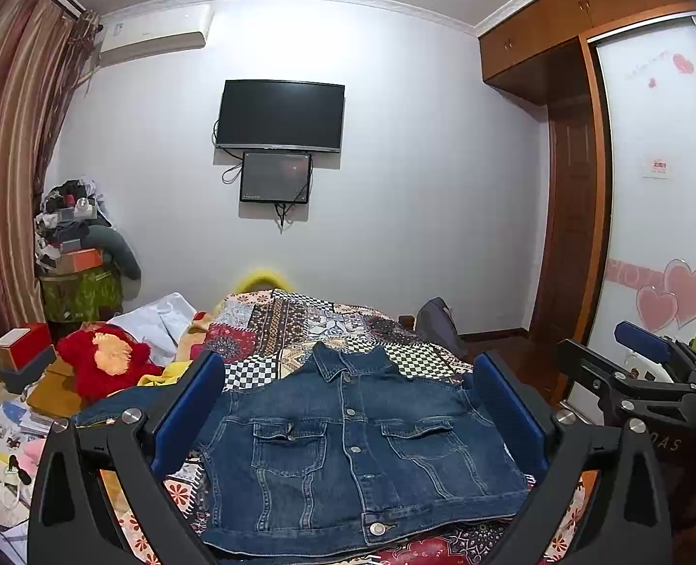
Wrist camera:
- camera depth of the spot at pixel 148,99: 134cm
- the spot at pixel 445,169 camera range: 184cm
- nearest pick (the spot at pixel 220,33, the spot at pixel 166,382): The spot at pixel 166,382
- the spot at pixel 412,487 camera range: 30cm
